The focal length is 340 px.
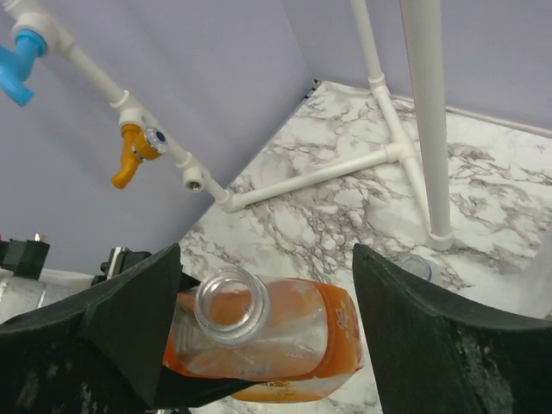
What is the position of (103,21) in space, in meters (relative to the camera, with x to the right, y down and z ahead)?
(-0.271, -0.291, 0.515)

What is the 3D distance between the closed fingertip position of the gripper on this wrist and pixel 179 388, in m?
0.099

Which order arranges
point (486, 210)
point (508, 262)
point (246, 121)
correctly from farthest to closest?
point (246, 121) → point (486, 210) → point (508, 262)

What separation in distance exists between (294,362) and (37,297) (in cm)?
11.3

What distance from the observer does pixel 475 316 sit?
7.0cm

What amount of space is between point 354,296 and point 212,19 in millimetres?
563

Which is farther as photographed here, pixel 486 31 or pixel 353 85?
pixel 353 85

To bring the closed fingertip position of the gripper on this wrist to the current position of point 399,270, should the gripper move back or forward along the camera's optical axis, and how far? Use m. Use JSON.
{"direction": "back", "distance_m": 0.042}

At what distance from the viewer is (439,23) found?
23.2 cm

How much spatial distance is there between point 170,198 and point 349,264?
0.405 metres

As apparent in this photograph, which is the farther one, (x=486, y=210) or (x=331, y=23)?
(x=331, y=23)

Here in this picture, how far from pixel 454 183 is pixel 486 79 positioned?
0.180 meters

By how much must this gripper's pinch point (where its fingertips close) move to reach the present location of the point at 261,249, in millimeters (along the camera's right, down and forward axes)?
(-27, 58, 504)

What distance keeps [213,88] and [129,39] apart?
7.26 inches

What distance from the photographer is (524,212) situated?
0.498m

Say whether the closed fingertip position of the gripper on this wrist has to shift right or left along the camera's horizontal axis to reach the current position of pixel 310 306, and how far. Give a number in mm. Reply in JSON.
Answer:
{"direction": "right", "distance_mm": 22}

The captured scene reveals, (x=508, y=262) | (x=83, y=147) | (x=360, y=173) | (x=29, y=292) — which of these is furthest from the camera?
(x=360, y=173)

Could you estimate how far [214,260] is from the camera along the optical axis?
685 millimetres

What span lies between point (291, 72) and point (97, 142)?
0.479 meters

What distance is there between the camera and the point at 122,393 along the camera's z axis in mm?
94

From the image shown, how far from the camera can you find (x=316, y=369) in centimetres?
16.4

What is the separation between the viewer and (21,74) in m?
0.332

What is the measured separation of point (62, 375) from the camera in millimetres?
69

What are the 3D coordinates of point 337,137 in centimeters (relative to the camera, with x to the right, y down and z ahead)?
(12.6, -15.4, 72.4)

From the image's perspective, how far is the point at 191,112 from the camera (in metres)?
0.681

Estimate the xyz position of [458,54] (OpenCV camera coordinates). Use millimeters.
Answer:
(300, -258, 557)

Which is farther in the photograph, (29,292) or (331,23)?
(331,23)
